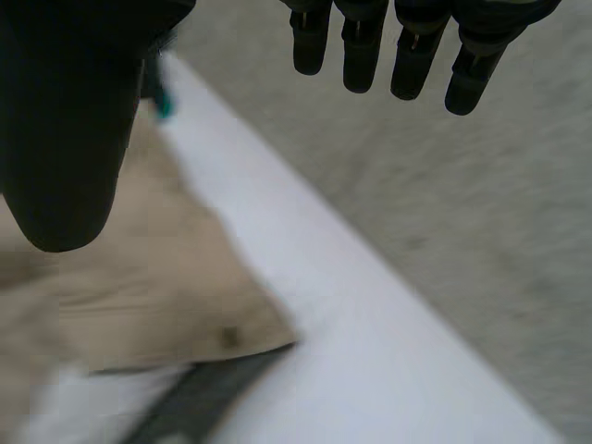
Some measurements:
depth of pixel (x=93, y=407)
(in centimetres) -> 25 centimeters
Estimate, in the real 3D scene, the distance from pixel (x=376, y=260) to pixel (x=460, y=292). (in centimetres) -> 15 centimeters
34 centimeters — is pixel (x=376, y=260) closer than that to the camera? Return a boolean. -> false
